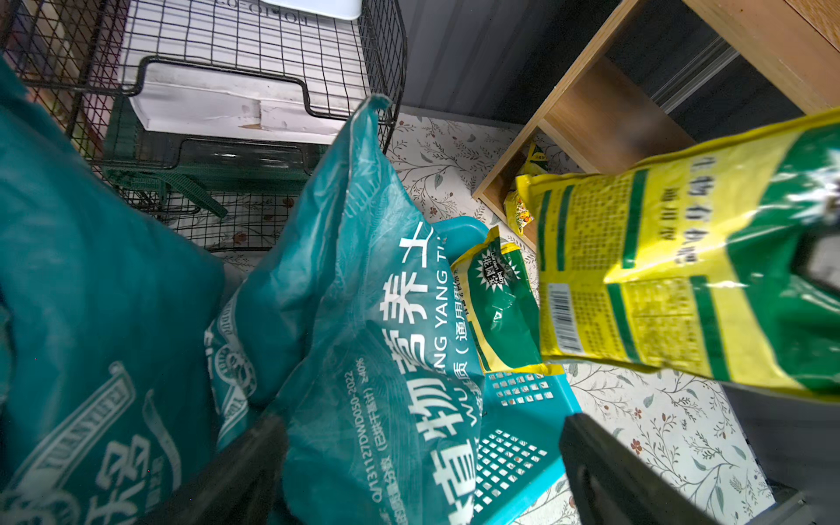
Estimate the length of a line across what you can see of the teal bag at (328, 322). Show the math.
True size ≈ 13.9 cm
Edge pixels: (206, 340), (460, 303)
Size in the image = sqrt((460 - 206)^2 + (340 - 303)^2) = 257 px
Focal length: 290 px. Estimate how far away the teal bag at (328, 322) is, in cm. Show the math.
Depth = focal length * true size / size in the image = 290 * 13.9 / 257 = 15.7 cm
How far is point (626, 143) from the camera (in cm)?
41.0
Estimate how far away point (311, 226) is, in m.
0.12
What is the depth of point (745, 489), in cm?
46.5
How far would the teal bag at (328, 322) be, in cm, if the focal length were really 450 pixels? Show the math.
Depth = focal length * true size / size in the image = 450 * 13.9 / 257 = 24.3 cm
